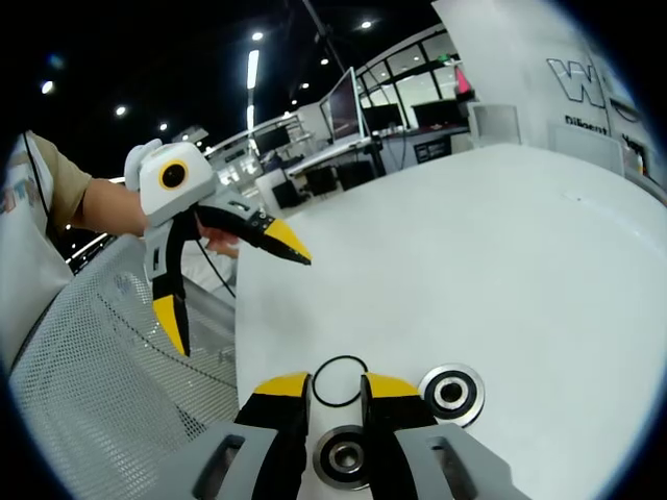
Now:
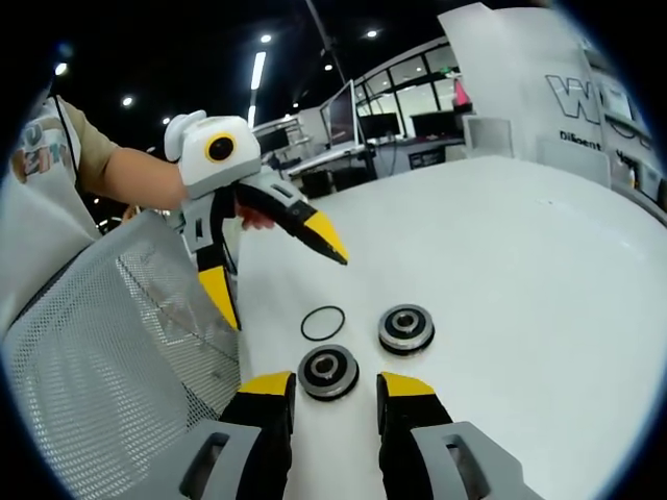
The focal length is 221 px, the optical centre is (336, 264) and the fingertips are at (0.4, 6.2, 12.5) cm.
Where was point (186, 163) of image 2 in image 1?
[143, 193]
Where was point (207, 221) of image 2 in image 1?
[164, 249]
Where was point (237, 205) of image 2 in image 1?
[200, 226]
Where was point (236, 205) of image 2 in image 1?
[199, 226]
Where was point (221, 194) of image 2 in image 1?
[180, 219]
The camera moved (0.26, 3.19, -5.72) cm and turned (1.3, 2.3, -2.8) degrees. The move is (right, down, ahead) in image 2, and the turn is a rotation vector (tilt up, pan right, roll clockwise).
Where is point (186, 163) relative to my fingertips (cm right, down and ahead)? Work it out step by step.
Match in image 1: (143, 193)
Lens distortion: too large to triangulate
Depth by eye ≈ 13.4 cm
Right of the camera ≈ -12.2 cm
Down from the camera ≈ -8.2 cm
Offset = (right, down, depth) − fingertips = (-12.2, -8.2, 13.4) − (0.4, 6.2, 12.5) = (-12.6, -14.4, 0.9) cm
Between the fingers? no
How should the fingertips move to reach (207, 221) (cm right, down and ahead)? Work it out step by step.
Match in image 1: (164, 249)
Lens distortion: too large to triangulate
Depth by eye ≈ 16.2 cm
Right of the camera ≈ -10.9 cm
Down from the camera ≈ -3.7 cm
Offset = (right, down, depth) − fingertips = (-10.9, -3.7, 16.2) − (0.4, 6.2, 12.5) = (-11.3, -9.9, 3.7) cm
Between the fingers? no
